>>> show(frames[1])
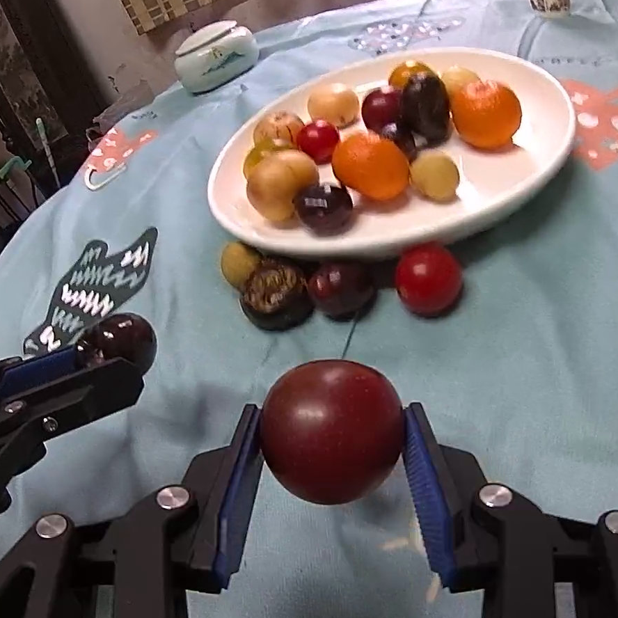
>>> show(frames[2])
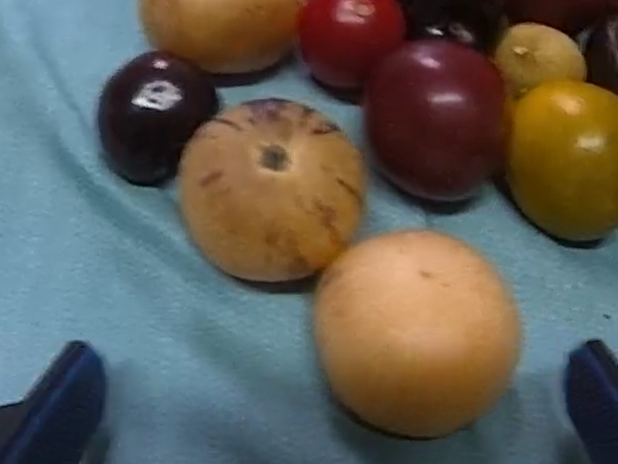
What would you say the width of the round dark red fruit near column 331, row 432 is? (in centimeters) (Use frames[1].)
3.8 cm
